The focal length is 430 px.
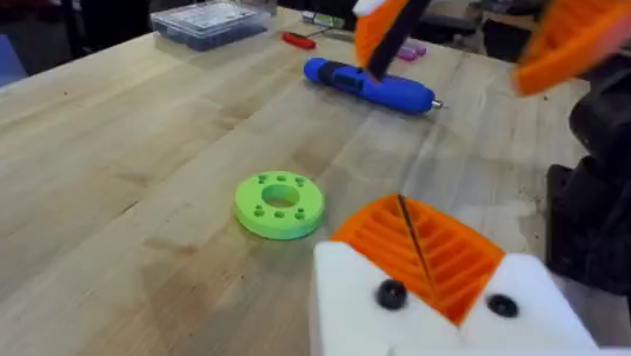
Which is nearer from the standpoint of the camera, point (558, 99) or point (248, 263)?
point (248, 263)

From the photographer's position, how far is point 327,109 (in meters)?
0.635

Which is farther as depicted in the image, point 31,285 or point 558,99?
point 558,99

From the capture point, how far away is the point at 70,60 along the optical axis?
2.594 metres

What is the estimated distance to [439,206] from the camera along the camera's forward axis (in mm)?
477

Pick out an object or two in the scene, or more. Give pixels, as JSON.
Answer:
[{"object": "blue screwdriver", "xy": [370, 84]}, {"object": "clear plastic box", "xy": [211, 21]}]

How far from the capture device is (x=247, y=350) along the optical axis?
30.4 cm

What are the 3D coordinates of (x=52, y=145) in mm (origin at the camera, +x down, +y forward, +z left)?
(-37, 475, 299)

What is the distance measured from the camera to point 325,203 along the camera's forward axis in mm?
457

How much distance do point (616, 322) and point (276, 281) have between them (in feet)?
0.958

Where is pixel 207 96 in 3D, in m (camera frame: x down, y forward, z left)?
(-0.119, 0.622, 0.157)

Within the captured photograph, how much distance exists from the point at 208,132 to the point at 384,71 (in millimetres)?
300

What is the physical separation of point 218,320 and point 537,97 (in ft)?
2.258

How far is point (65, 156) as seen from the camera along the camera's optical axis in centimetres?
46.2

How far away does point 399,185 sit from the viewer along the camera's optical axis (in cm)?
50.1

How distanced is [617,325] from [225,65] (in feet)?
2.025

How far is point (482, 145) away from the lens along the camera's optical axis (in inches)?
23.75

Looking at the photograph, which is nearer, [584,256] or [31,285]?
[31,285]
